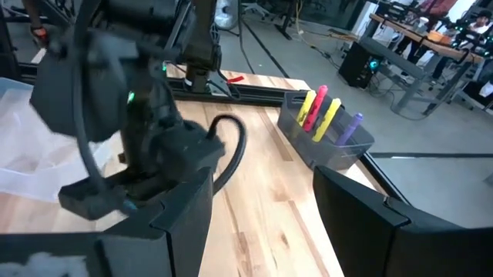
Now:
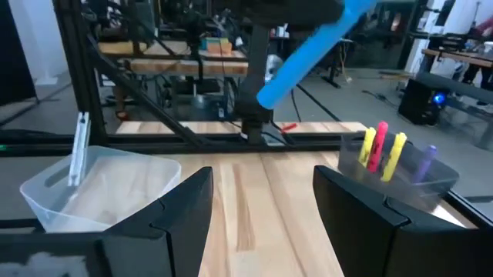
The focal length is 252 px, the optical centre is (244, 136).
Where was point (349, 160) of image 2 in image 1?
[288, 118]
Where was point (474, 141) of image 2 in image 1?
[392, 106]
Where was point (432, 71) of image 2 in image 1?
[374, 37]
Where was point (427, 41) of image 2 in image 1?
[376, 5]
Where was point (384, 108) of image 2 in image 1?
[327, 66]
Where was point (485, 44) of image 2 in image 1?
[420, 19]
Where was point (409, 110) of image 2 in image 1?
[347, 72]
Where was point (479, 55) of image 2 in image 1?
[413, 29]
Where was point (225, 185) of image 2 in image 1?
hidden
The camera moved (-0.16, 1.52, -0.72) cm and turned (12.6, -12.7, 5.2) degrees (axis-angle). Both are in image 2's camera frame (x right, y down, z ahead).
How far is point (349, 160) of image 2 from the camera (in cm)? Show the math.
Match in image 1: (288, 118)
Lens distortion: small
Without the rotation = (288, 118) rotated by (-12.6, 12.7, -5.2) degrees = (350, 168)
Shift in y = 168 - 160 = 8 px, too small to triangulate
Depth by eye ≈ 53.9 cm
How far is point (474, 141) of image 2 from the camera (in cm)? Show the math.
Match in image 1: (392, 106)
Lens distortion: small
Without the rotation = (392, 106) rotated by (-12.6, 12.7, -5.2) degrees = (477, 143)
Shift in x = 477 - 474 = 3 px, too small to triangulate
Depth by eye ≈ 278.8 cm
